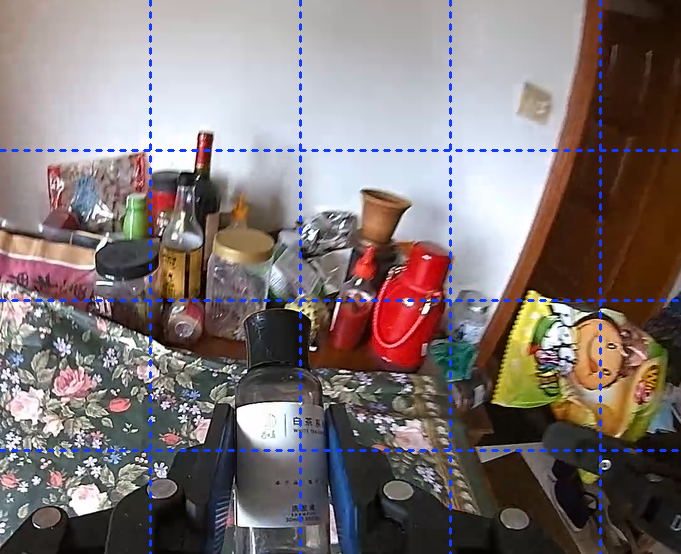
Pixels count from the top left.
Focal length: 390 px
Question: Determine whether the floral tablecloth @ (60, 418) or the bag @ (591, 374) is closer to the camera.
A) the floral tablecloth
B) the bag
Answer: B

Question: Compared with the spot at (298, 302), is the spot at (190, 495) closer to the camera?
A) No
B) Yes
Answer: B

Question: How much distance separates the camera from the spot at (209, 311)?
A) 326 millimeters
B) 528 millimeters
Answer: B

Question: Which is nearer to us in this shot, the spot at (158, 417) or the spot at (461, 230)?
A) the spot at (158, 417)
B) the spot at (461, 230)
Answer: A

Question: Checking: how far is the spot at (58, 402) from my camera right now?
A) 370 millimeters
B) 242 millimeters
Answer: A

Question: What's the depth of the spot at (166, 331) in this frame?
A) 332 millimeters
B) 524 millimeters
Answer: B

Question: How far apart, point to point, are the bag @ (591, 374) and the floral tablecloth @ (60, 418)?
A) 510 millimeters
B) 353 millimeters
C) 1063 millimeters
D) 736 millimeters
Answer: A

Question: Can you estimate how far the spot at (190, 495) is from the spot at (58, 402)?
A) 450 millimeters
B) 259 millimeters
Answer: A

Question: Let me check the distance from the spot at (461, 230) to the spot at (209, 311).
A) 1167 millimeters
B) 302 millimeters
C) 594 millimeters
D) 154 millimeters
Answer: C

